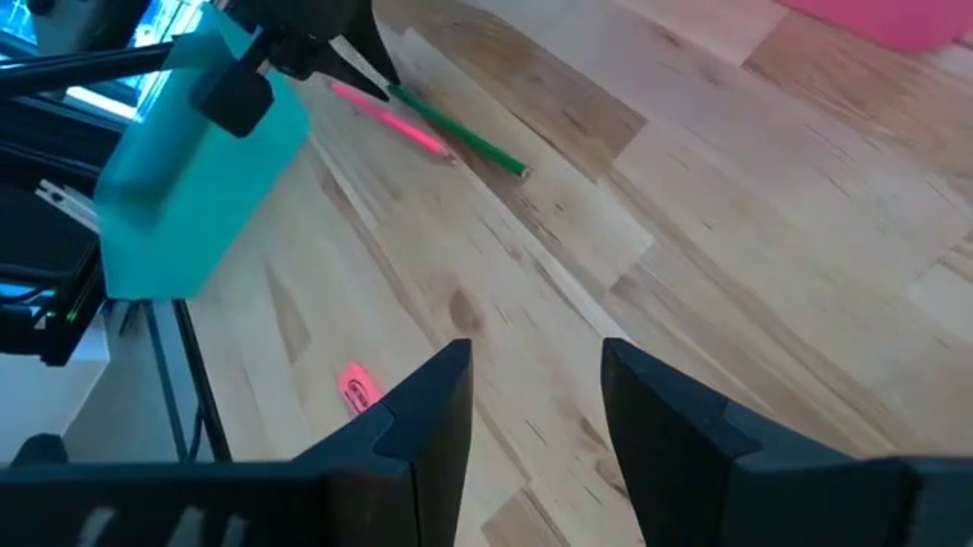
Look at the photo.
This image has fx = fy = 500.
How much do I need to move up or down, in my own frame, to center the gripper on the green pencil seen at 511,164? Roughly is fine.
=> up 1 centimeter
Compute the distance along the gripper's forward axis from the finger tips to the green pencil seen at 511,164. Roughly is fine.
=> about 21 centimeters
